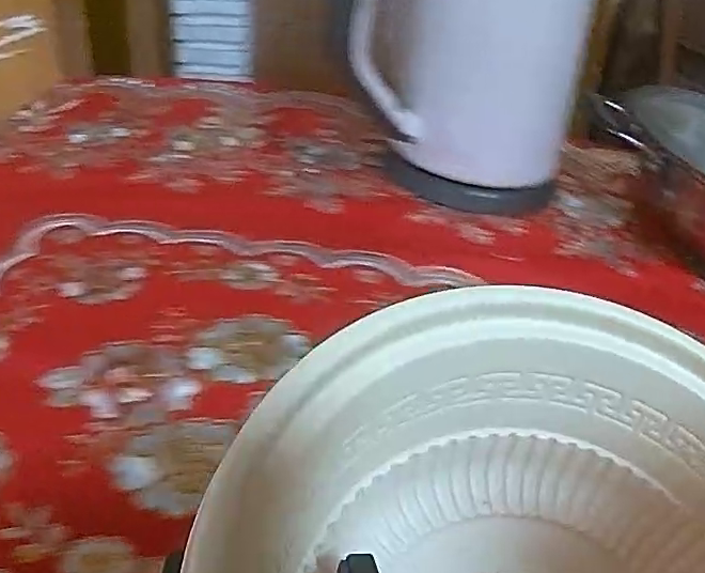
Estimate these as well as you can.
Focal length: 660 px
Along the camera's viewing axis, pixel 280,368 is 318 mm out.
From the look of it, pixel 407,346 is 127 mm from the camera.
Along the camera's viewing axis, pixel 548,364 is 139 mm out.
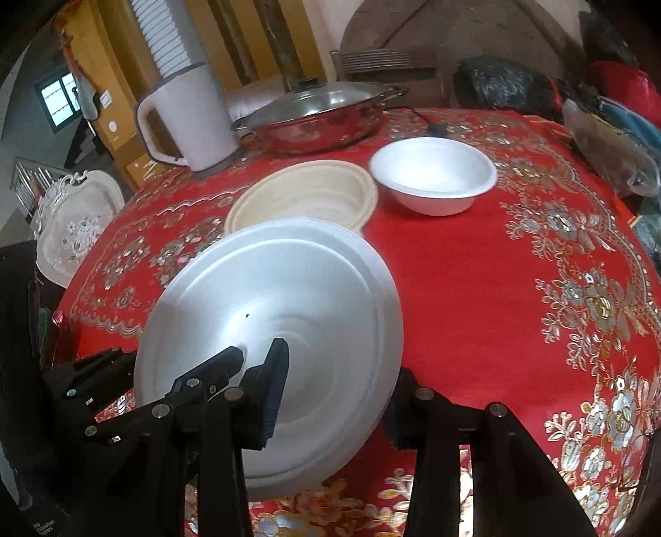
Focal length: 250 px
Along the camera's viewing axis, pixel 398,121 is 414 mm out.
From the look of it, pixel 486,363 is 143 mm from the camera.
Along the camera's viewing axis, pixel 226,340 is 164 mm out.
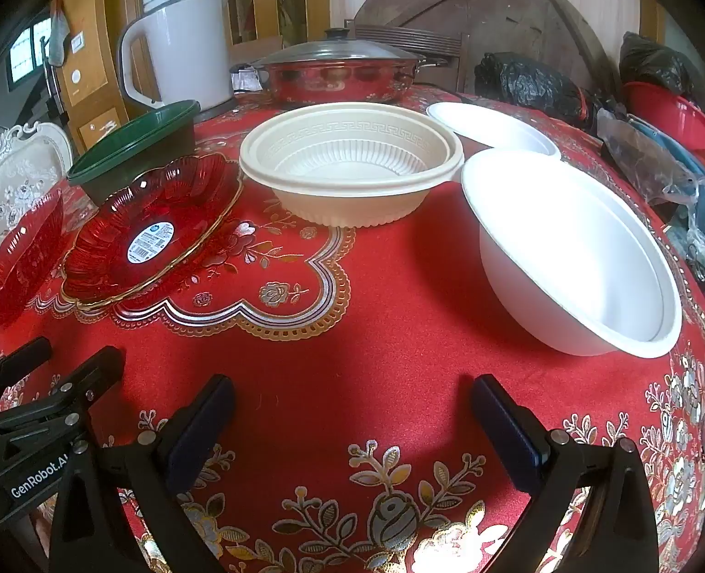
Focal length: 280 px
Along the camera's viewing axis, pixel 239,415 is 105 mm out.
From the look of it, pixel 399,280 is 150 mm from the camera.
Along the camera's viewing axis, pixel 355,322 is 134 mm out.
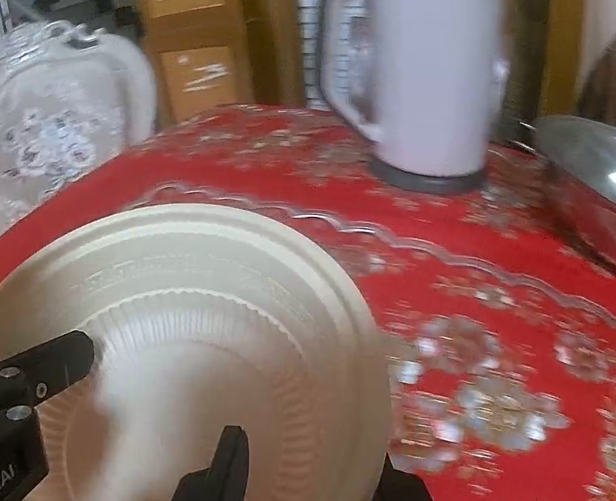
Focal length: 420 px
Along the camera's viewing axis, pixel 221,316 is 158 mm out.
From the look of it, pixel 362,143 is 547 mm from the camera.
Along the camera's viewing axis, pixel 586,334 is 267 mm out.
